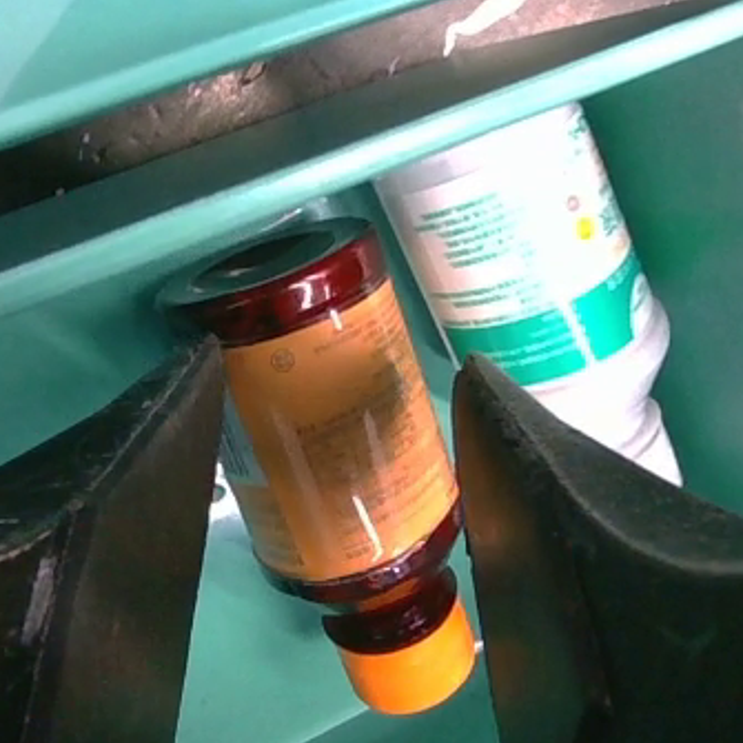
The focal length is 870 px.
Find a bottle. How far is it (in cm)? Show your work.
Location: (338, 466)
Edges: (258, 240), (431, 706)
Apparent size = sqrt((431 - 258)**2 + (706 - 240)**2) = 497 px
True size ~ 9.3 cm
Distance = focal length * true size / apparent size = 870 * 9.3 / 497 = 16.3 cm
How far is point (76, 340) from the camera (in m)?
0.182
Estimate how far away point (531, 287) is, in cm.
16.0
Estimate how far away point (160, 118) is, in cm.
18.1
